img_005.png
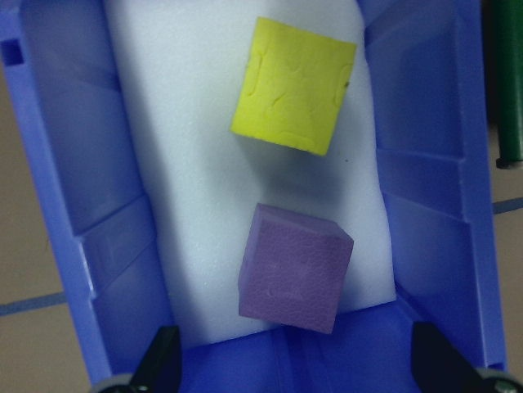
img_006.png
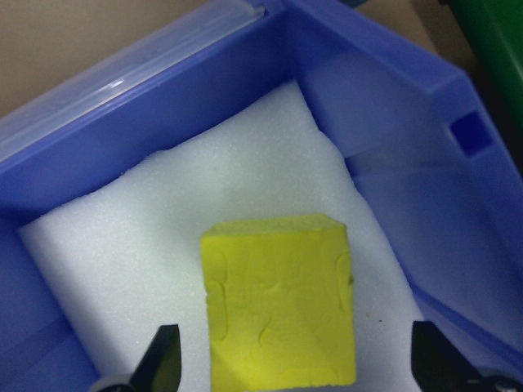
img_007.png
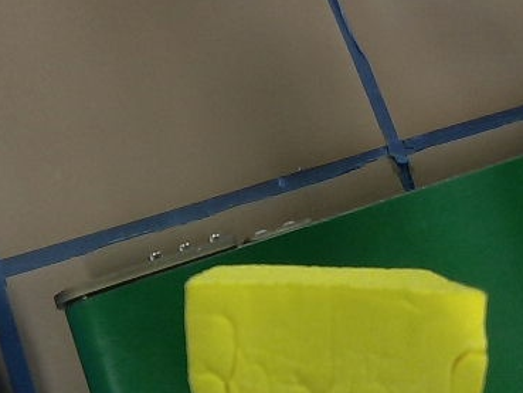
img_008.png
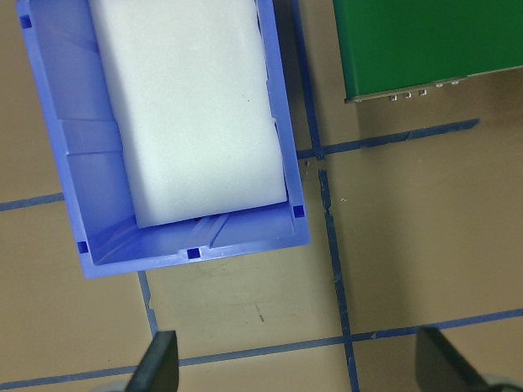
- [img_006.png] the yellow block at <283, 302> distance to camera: 14.7 cm
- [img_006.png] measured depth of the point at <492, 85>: 18.7 cm
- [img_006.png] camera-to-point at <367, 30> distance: 12.6 cm
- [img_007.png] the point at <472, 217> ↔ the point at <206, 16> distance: 20.0 cm
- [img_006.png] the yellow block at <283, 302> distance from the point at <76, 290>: 12.6 cm
